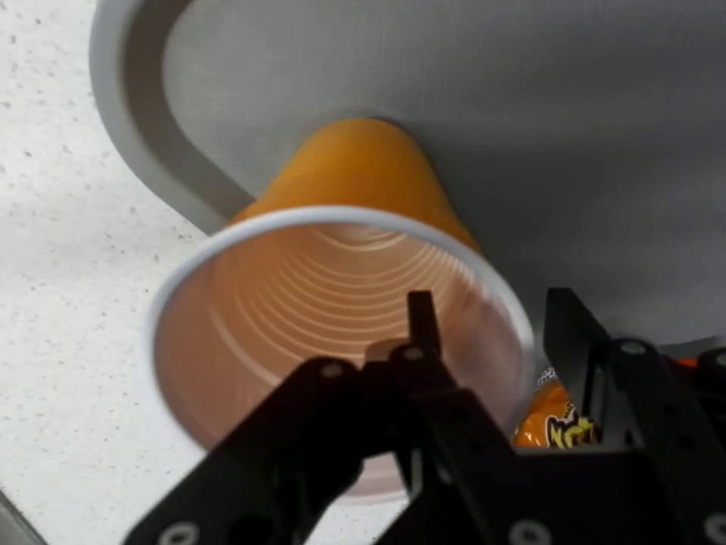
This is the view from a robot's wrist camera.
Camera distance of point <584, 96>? about 209 millimeters
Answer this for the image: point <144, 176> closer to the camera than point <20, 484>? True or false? true
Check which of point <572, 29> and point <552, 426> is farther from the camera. point <552, 426>
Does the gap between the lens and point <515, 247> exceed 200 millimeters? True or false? true
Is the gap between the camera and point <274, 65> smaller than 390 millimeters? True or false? true
